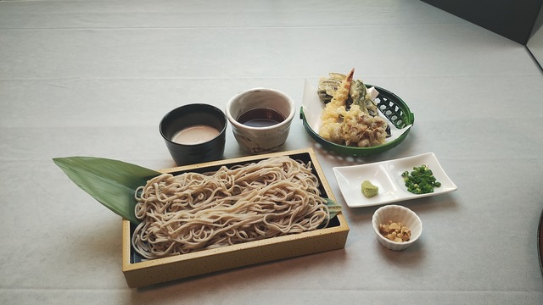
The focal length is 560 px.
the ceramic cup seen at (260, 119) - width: 0.085 m.
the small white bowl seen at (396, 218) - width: 0.057 m.
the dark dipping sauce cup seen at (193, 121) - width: 0.079 m.
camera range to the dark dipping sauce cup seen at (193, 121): 0.699 m.
